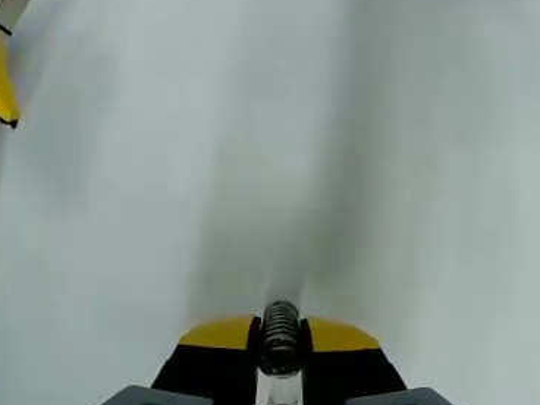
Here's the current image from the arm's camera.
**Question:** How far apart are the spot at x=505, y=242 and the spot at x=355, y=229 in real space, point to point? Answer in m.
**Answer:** around 0.099 m

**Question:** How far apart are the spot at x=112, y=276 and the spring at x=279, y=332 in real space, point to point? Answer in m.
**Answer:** around 0.097 m

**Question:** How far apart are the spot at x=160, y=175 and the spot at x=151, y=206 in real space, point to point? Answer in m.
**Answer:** around 0.016 m

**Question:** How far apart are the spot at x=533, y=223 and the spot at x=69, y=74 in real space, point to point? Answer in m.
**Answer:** around 0.318 m

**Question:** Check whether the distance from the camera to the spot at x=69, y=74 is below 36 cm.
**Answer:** yes

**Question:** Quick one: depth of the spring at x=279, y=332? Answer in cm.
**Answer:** around 10.6 cm

